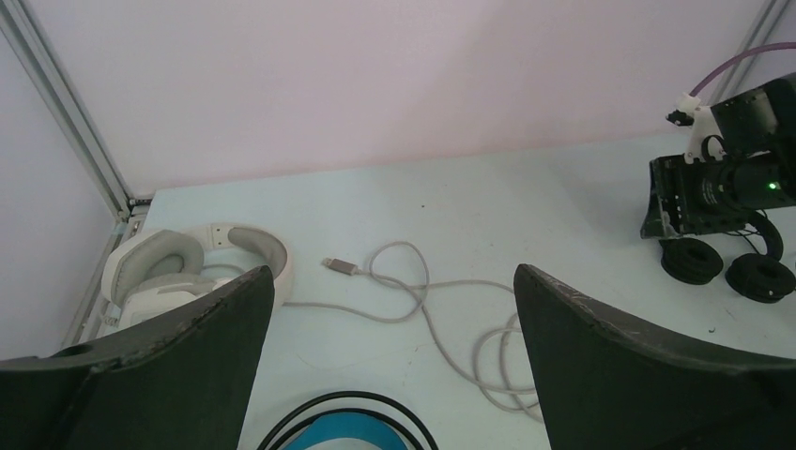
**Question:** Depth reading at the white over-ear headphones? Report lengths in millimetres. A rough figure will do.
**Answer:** 429 millimeters from the camera.

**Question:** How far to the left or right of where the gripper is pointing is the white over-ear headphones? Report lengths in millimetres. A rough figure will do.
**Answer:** 262 millimeters left.

